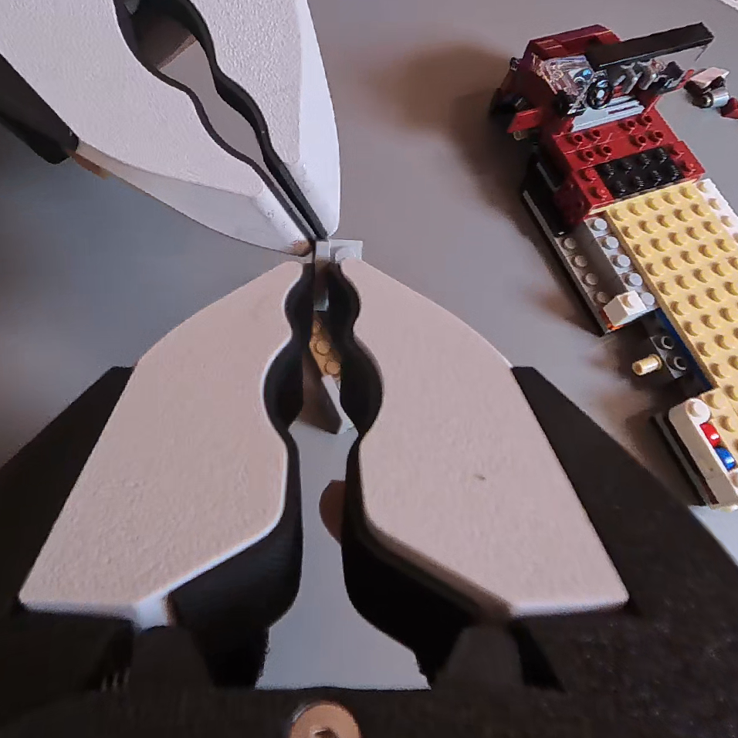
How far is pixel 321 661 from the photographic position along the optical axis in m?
0.189

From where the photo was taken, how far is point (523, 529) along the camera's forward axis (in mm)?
75

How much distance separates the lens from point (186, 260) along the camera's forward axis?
0.727ft

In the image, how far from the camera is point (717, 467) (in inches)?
8.21

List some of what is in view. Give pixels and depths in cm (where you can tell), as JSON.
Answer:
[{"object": "small grey brick", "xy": [338, 250]}, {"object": "long toy-brick model", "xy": [707, 272], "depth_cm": 23.0}, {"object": "tan studded plate", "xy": [326, 348]}]

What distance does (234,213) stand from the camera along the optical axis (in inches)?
5.32

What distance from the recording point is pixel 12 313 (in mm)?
205

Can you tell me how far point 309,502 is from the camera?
20.3 centimetres

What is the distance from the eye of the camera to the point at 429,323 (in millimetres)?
107
